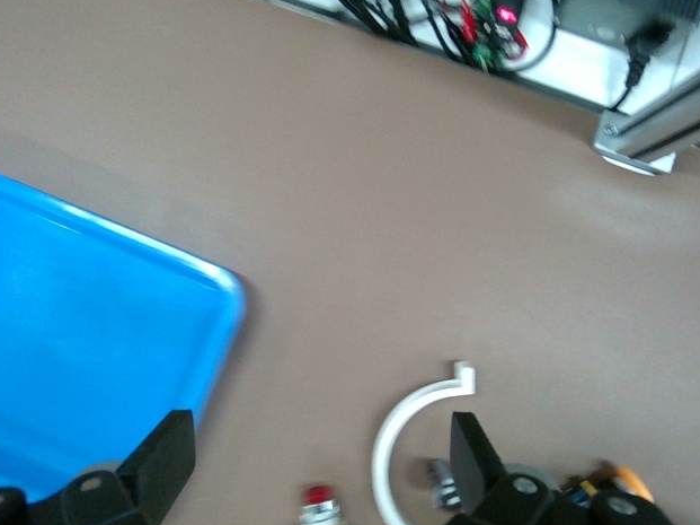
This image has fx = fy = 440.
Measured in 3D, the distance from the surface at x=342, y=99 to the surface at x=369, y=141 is 51 mm.
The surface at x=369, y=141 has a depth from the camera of 438 mm.
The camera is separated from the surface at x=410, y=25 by 445 mm.
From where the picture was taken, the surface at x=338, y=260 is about 427 mm away.
